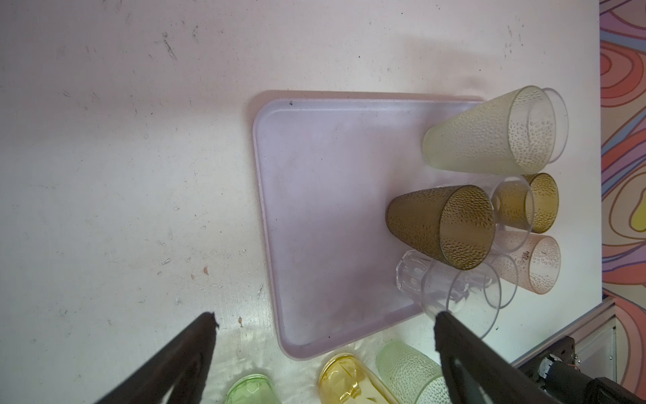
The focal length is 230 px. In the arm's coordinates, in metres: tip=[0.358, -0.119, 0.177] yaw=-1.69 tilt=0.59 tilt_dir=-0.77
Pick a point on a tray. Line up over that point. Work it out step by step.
Tray: at (339, 159)
Where the gripper would land: (268, 248)
Error right in the image ≈ 0.082 m
Error up in the image ≈ 0.093 m
Image right, in the arm's axes = (cos(yaw), sin(yaw)) = (cos(-1.69), sin(-1.69)) = (-0.119, -0.993)
Image up, in the arm's axes = (-sin(yaw), cos(yaw)) = (0.993, -0.119)
Move = error right × image right + error up × image up = 0.082 × (-0.119, -0.993) + 0.093 × (0.993, -0.119) = (0.083, -0.092) m
Goal = tip + move = (0.358, -0.119) + (0.083, -0.092) = (0.441, -0.211) m
Length of the move = √(0.083² + (-0.092)²) = 0.124 m
Already lined up (within 0.02 m)? 0.124 ≥ 0.02, so no
